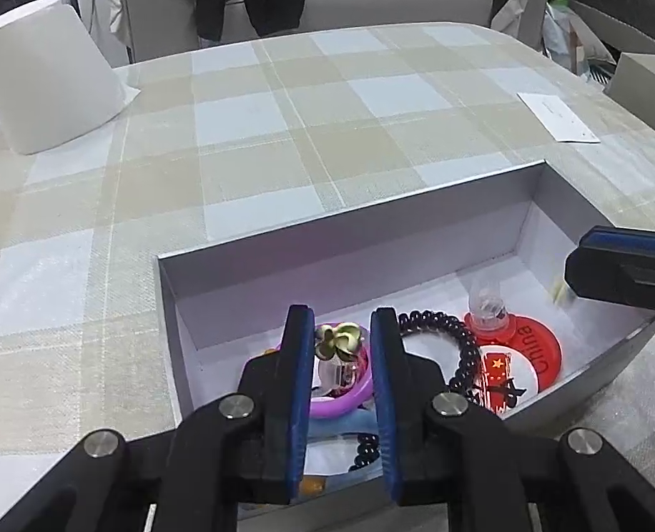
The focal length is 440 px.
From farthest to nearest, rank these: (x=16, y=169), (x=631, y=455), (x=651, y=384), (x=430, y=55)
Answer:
(x=430, y=55) > (x=16, y=169) > (x=651, y=384) > (x=631, y=455)

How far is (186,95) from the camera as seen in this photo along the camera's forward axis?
14.76 inches

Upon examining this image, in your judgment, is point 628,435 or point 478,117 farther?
point 478,117

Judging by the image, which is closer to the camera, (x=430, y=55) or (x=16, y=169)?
(x=16, y=169)

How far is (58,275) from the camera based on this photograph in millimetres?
226

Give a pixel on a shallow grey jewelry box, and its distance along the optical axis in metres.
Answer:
[337, 227], 0.175 metres

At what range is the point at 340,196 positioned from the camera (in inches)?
10.75

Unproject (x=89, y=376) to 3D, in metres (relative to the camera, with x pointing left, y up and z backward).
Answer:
(0.112, -0.055, -0.184)

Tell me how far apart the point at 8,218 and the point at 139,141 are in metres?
0.123

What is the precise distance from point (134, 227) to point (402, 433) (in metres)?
0.227

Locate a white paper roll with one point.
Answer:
(45, 78)

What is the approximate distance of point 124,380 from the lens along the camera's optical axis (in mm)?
184

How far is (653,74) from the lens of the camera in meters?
0.342

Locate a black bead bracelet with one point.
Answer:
(463, 341)

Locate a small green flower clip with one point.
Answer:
(337,340)

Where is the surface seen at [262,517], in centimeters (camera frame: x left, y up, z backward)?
(1.7, -6.7, -10.3)

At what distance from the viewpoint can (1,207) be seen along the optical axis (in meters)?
0.267

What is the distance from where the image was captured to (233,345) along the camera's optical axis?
196 millimetres

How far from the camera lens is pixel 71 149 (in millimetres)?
317

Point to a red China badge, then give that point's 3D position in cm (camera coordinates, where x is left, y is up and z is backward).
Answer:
(535,357), at (-9.1, -4.2, -17.7)

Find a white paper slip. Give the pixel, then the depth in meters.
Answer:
(558, 116), 0.349 meters

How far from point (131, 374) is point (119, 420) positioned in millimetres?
24

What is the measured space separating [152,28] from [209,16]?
15.0cm
